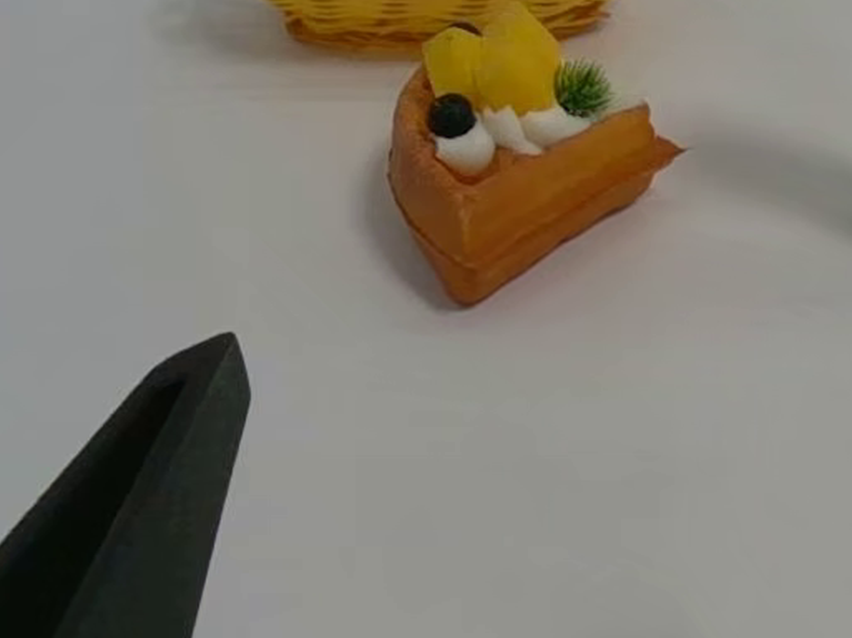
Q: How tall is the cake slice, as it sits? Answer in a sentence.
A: I'd say 3.2cm.
